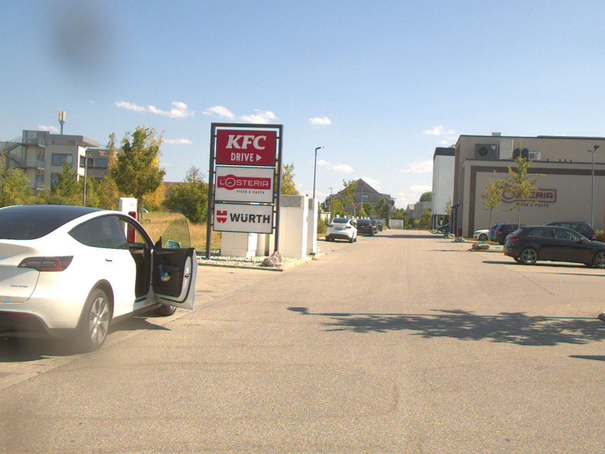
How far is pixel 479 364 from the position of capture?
23.5ft

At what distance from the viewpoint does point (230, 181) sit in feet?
71.1

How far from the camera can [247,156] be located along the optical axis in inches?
849

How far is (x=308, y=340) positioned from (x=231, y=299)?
14.4ft

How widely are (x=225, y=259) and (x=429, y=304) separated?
1058 cm

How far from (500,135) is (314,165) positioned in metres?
26.2

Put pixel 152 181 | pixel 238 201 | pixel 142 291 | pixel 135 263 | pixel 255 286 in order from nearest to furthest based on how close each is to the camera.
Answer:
pixel 135 263
pixel 142 291
pixel 255 286
pixel 238 201
pixel 152 181

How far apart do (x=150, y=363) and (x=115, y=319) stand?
1.44 m

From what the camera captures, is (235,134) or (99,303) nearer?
(99,303)

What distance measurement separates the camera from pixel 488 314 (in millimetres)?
11089

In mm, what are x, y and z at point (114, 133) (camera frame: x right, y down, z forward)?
(-18503, -8807, 64913)

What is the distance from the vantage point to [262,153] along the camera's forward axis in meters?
21.5

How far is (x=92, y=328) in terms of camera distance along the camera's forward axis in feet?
24.6

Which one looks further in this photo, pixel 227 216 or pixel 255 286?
pixel 227 216

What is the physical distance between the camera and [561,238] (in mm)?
23850

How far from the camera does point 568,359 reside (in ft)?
24.3

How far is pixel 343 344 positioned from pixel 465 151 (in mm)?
58023

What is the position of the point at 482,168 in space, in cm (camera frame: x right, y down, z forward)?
(1651, -510, 5990)

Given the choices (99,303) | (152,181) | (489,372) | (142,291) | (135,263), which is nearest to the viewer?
(489,372)

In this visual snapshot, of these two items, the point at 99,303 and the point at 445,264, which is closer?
the point at 99,303

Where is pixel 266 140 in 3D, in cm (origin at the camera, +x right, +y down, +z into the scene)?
(-116, -270, 2145)

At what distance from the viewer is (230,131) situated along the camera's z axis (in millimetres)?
21633

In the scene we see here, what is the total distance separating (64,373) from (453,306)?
289 inches
